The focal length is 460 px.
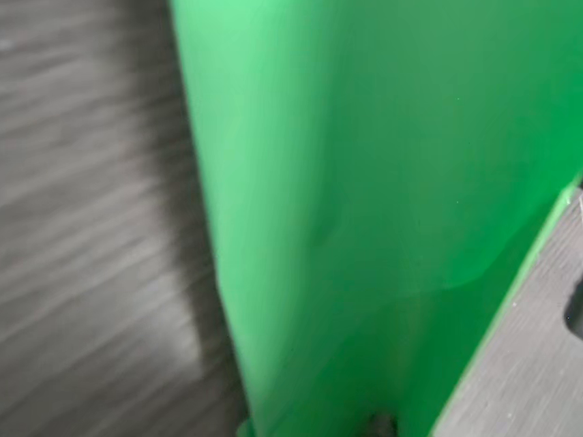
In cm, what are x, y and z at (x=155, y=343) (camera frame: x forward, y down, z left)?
(7.0, 1.6, 1.8)

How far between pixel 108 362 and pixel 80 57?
36 millimetres

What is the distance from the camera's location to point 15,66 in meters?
0.055

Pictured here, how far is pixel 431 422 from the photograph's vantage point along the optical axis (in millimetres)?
84

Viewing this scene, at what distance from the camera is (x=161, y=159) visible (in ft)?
0.211

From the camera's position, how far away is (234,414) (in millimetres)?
80

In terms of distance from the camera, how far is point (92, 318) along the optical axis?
6.5 centimetres

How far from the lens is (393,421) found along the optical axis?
8.9 cm

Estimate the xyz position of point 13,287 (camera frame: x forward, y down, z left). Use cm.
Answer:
(6.0, 0.7, 2.9)

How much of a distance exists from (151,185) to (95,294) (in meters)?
0.014

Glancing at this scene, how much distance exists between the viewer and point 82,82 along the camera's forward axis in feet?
0.191

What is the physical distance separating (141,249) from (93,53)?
0.077ft

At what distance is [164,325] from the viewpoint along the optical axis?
0.070 meters

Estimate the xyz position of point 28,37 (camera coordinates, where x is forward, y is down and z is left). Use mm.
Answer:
(55, -18, 27)

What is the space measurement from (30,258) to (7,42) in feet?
0.072

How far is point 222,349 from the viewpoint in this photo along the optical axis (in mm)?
76
